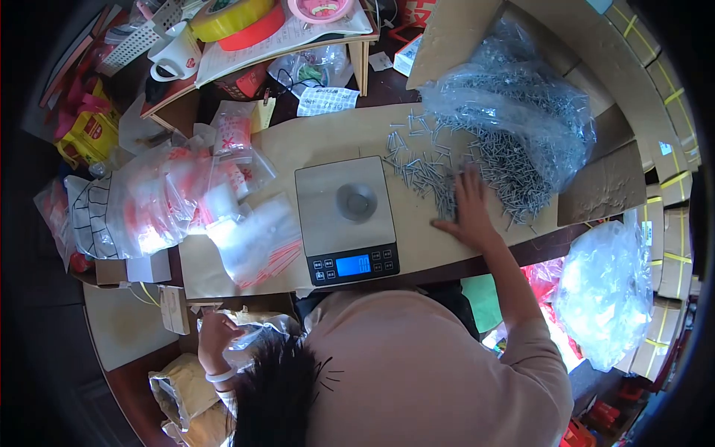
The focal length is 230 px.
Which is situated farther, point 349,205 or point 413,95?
point 413,95

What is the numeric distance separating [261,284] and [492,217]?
1.616 feet

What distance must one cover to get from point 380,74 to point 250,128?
33.4cm

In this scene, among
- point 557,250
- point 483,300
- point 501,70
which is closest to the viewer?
point 501,70

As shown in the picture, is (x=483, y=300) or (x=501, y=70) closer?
(x=501, y=70)

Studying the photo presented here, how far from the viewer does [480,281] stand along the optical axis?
2.131ft

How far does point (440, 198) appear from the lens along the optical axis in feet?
1.414

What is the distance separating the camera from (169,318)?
0.516 m

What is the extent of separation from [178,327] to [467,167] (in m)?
0.933

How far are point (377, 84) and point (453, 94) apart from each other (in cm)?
17.7

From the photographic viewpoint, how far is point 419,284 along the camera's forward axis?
454 mm

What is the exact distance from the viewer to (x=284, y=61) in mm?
460

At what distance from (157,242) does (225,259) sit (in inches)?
6.64

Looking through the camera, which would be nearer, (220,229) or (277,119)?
(220,229)

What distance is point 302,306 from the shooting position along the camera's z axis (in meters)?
0.489

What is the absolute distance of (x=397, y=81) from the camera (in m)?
0.466

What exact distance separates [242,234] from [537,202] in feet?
2.091

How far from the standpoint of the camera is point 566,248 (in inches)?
16.63

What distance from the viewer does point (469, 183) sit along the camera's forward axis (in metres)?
0.412

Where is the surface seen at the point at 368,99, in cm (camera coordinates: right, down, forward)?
(2.3, -27.3, 45.9)

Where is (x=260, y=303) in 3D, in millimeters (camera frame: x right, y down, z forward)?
(-266, 221, 554)

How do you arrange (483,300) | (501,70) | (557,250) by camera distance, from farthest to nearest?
(483,300) > (557,250) > (501,70)

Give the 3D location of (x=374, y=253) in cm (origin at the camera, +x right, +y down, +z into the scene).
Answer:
(2.9, 5.5, 40.7)
